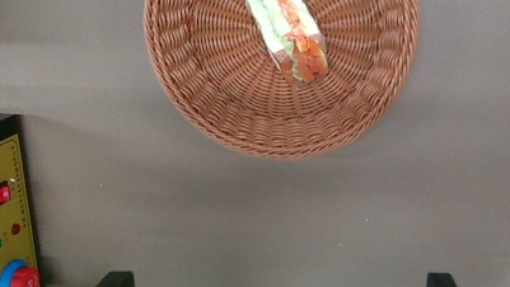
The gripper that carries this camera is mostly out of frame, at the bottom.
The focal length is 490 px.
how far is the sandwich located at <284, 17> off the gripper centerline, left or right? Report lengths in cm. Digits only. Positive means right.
-2.1
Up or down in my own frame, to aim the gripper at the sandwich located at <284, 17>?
up
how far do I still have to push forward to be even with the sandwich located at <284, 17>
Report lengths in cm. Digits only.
32.3
